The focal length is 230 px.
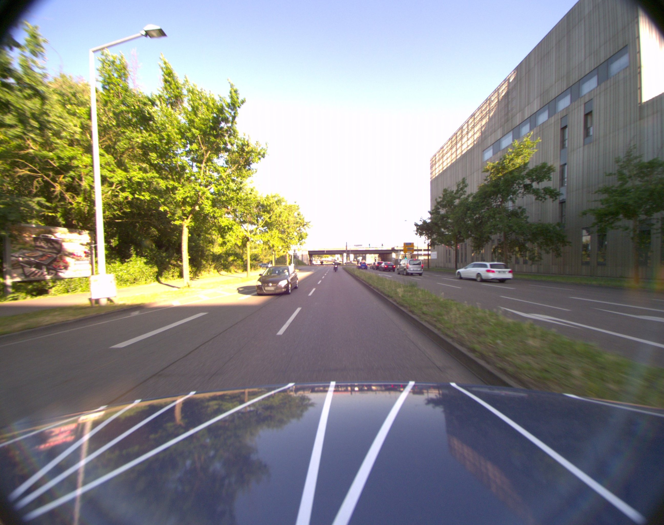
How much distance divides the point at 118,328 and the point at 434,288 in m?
13.6

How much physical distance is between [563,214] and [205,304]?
3430 cm

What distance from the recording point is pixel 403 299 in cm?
828

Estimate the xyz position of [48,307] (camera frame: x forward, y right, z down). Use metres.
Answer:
(9.21, -11.26, 1.66)

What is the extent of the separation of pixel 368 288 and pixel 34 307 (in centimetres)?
1409

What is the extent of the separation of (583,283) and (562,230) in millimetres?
8390

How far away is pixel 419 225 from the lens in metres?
41.0

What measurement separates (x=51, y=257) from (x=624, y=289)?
3142cm

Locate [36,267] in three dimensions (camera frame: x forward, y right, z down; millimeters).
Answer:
(12054, -15325, 133)

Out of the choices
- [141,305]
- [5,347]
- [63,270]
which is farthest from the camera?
[63,270]

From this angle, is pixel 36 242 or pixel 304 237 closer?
pixel 36 242

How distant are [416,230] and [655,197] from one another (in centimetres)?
2979

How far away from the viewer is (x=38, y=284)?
1228 centimetres

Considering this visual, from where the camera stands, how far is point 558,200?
25108 millimetres

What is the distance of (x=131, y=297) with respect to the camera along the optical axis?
38.5 ft

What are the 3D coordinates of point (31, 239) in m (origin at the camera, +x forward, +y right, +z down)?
(11.81, -15.27, -1.29)

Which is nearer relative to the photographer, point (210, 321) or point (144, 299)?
point (210, 321)

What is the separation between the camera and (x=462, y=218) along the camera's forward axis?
24.7 m

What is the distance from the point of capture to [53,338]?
5.76 meters

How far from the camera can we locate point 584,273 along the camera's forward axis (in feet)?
73.8

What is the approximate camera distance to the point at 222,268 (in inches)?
1243

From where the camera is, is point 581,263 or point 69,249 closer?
point 69,249

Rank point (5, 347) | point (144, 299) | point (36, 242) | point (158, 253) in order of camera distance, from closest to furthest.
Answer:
point (5, 347) < point (144, 299) < point (36, 242) < point (158, 253)
